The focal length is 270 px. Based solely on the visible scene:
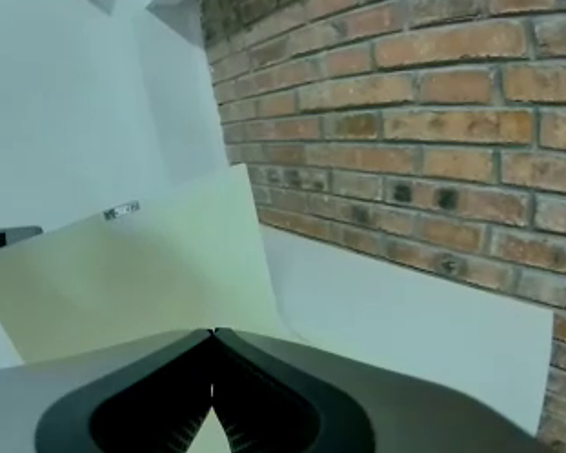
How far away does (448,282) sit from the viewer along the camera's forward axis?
0.489 meters

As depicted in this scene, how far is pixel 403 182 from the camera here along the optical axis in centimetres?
48.7

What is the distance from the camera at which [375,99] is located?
454 mm

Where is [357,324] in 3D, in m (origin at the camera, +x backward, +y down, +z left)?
(-0.441, 0.157, -0.122)

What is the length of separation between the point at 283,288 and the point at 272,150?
33.6 cm

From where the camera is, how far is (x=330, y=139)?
1.799ft

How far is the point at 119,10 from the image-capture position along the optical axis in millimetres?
523

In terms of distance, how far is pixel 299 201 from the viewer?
2.212 ft

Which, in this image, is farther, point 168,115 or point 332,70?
point 168,115

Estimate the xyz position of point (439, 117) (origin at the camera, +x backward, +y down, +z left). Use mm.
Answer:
(-400, -163, -251)

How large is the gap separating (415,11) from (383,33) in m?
0.064

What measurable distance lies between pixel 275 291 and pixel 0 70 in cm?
87.1

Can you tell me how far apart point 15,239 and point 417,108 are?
62.9cm

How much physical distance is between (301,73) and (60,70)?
630 millimetres

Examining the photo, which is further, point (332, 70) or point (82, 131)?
point (82, 131)

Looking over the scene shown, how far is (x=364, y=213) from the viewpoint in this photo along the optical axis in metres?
0.567

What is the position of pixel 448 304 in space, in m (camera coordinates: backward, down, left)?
(-0.443, 0.131, -0.279)

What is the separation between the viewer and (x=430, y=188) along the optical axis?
1.501 ft

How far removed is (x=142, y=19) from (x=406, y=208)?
774mm

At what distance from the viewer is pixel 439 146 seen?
0.419m

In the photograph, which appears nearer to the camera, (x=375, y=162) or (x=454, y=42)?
(x=454, y=42)
